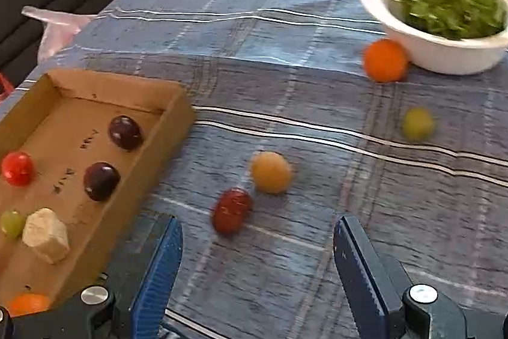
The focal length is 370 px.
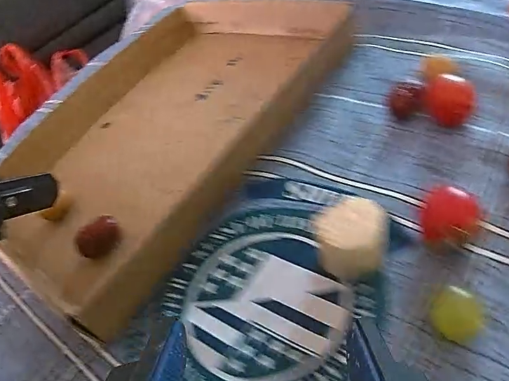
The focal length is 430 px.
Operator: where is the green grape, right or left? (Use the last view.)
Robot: right
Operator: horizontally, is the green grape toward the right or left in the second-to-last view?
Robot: left
